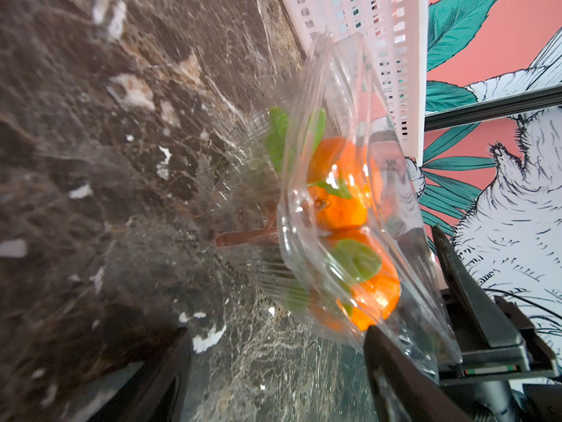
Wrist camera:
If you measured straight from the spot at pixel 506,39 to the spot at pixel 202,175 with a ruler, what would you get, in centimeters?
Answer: 68.8 cm
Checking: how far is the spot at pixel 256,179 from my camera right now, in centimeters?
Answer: 15.2 cm or so.
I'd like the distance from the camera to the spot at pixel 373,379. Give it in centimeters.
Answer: Looks like 9.1 cm.
